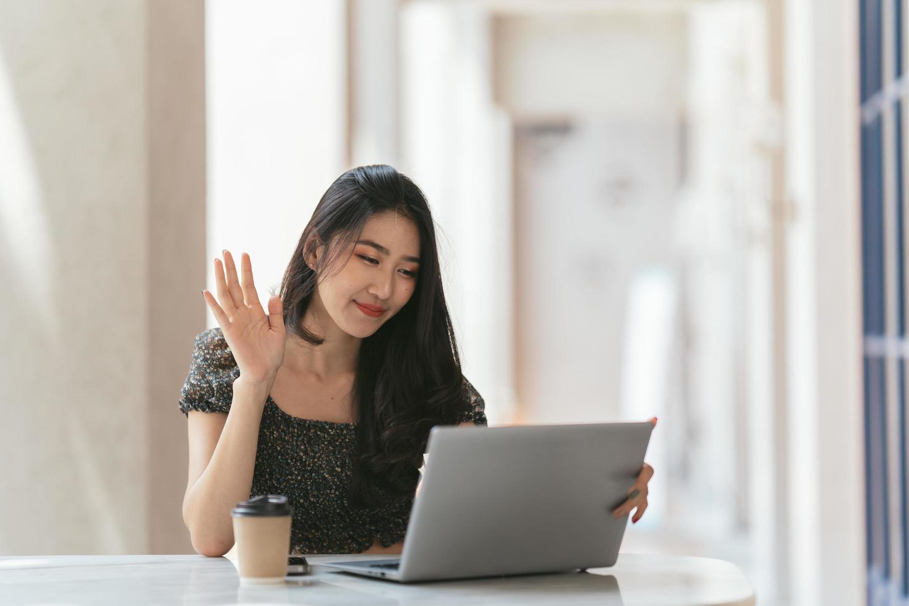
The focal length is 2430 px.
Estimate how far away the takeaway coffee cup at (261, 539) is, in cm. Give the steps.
Edge pixels: (261, 495), (261, 582)
Physical size: about 10.6 cm
Size in the image = 582 - 495 = 87 px
Distance from the camera = focal length * physical size / size in the image = 2430 * 10.6 / 87 = 296.1 cm
